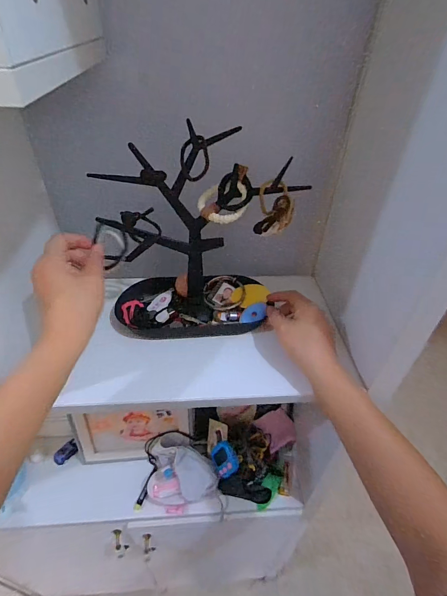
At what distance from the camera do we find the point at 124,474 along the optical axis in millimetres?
775

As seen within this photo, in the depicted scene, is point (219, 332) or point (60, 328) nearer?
point (60, 328)

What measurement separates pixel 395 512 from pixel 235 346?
25.4 cm

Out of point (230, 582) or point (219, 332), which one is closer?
point (219, 332)

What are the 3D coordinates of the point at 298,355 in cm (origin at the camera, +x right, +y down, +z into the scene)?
(9.1, 6.9, 39.9)

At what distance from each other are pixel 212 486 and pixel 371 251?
0.562 meters

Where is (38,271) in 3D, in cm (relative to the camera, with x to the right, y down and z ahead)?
(-18.1, -2.6, 32.4)

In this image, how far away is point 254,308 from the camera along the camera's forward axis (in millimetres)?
482

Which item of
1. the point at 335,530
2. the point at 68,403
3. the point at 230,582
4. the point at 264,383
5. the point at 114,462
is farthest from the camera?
the point at 335,530

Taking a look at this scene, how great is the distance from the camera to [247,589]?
3.683 feet

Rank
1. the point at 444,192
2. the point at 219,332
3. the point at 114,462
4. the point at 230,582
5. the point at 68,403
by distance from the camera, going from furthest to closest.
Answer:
the point at 230,582, the point at 114,462, the point at 219,332, the point at 68,403, the point at 444,192

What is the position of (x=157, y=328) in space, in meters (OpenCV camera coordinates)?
(-0.093, 0.043, 0.471)

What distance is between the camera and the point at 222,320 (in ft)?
1.603

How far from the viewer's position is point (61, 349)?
0.323m

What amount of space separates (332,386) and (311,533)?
124.8 centimetres

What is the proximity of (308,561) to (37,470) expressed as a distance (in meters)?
1.113

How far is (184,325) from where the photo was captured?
47.6 centimetres

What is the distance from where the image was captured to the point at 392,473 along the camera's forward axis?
0.339 m

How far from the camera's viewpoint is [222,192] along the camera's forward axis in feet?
1.268

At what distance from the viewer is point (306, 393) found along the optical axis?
1.303 ft

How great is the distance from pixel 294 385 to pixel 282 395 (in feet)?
0.065

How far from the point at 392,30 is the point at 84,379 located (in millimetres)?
522

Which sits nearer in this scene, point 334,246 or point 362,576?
point 334,246
